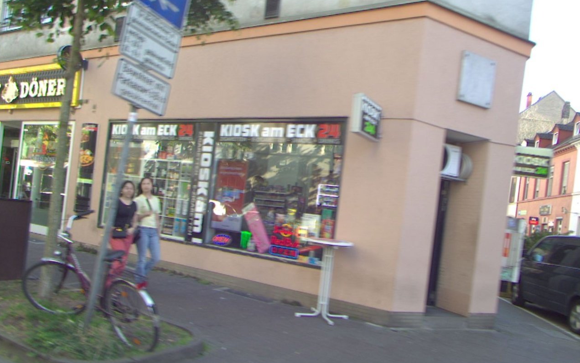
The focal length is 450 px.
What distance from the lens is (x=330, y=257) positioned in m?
6.40

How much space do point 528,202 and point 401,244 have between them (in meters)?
36.6

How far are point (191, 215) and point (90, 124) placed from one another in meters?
3.62

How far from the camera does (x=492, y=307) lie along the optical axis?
7.11m

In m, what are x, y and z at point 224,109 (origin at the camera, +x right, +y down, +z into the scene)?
(-1.19, -1.25, 8.35)

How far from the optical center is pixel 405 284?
6340mm

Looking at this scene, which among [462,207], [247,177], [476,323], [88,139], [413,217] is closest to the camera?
[413,217]

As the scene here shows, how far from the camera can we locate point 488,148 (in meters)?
7.11

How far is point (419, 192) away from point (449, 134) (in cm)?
120

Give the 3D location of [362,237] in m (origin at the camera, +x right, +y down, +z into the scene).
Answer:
(1.07, 0.81, 6.64)

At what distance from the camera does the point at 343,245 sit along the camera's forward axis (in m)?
6.21

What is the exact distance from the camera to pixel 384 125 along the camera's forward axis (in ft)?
21.9

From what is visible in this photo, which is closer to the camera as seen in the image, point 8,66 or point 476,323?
point 476,323

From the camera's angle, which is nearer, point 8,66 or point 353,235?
point 353,235

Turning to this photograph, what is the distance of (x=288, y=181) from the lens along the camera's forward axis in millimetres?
12771

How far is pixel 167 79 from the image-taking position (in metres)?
4.33

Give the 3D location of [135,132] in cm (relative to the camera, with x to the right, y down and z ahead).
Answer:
(-327, -98, 968)

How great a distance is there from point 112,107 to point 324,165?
5819 mm

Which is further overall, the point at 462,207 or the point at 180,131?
the point at 180,131

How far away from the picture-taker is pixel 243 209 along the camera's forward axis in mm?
7970

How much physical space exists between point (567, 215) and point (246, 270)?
99.1ft

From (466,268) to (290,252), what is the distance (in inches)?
112

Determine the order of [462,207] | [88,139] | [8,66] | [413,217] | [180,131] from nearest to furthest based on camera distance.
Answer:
[413,217] < [462,207] < [180,131] < [88,139] < [8,66]
